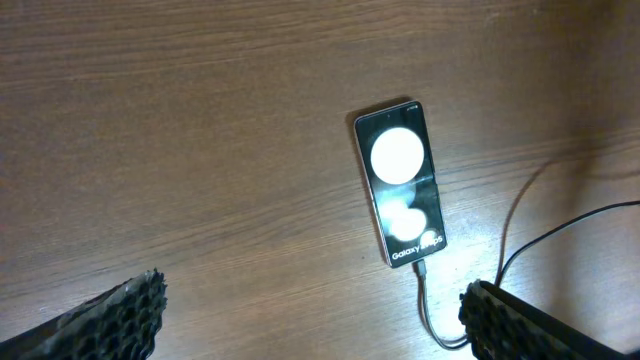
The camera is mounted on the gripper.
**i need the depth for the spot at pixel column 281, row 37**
It's 283 mm away.

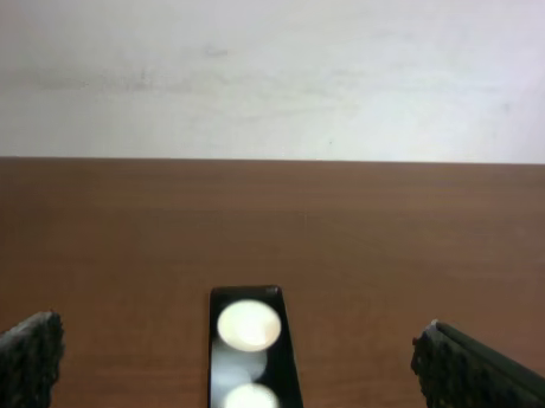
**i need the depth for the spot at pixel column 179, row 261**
It's 412 mm away.

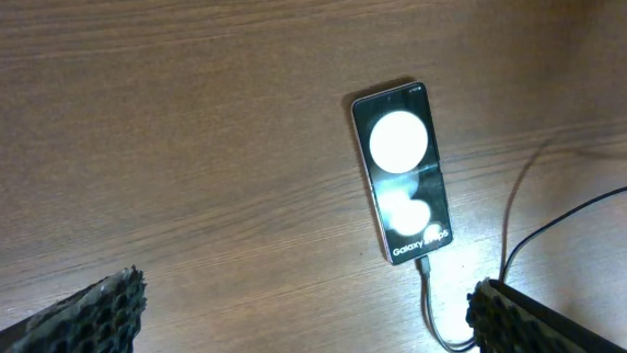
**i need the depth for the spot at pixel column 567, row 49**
It's 344 mm away.

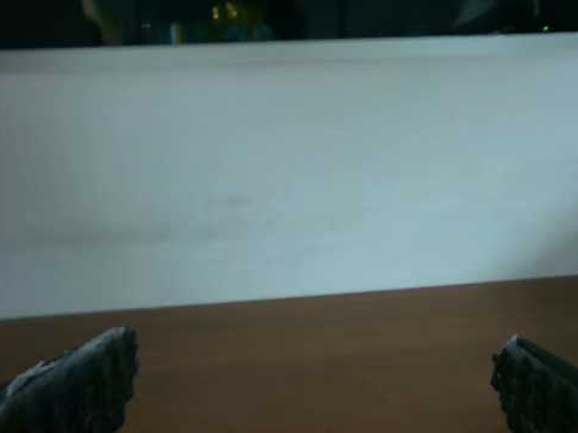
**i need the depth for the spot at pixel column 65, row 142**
It's 552 mm away.

